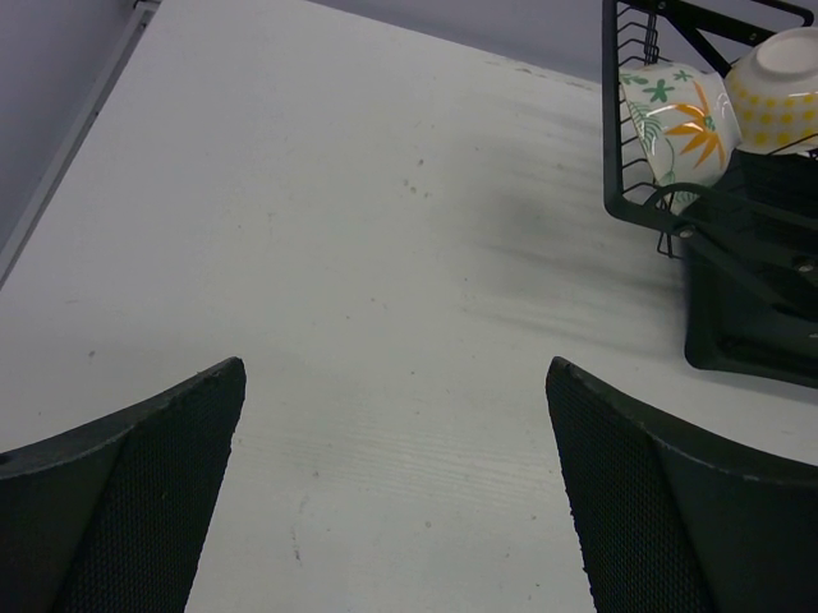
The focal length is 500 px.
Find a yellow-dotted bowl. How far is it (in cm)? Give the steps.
Position in the image: (771, 86)
Edge pixels: (771, 37), (771, 152)
Span in pixels = 152 - 37 = 115 px
Physical span ~ 9.5 cm
Depth = focal length * physical span / span in pixels = 500 * 9.5 / 115 = 41.3 cm
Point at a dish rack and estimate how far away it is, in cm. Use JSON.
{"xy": [745, 229], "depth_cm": 33.5}
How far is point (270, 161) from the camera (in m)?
0.47
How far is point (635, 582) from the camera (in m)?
0.09
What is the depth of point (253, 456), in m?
0.36
